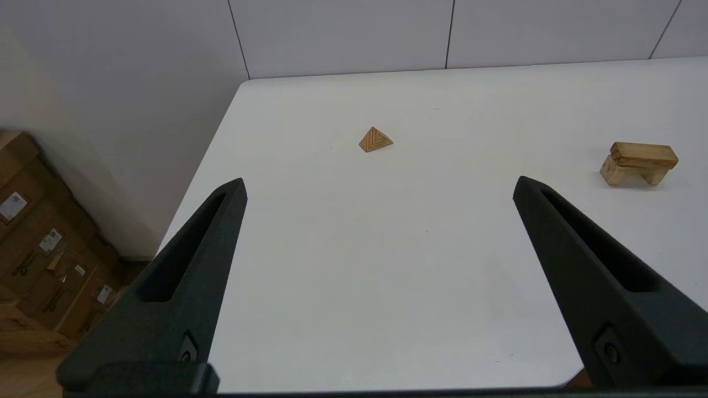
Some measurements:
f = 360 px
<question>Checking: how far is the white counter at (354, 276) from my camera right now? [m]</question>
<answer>About 0.373m</answer>
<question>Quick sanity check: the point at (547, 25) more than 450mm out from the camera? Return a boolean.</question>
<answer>True</answer>
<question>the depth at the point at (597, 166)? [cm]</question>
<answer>About 48.3cm</answer>
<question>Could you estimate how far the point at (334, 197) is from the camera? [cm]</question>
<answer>About 46.1cm</answer>
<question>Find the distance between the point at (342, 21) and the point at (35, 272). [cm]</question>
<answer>About 99.1cm</answer>
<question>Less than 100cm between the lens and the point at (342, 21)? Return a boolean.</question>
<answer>True</answer>
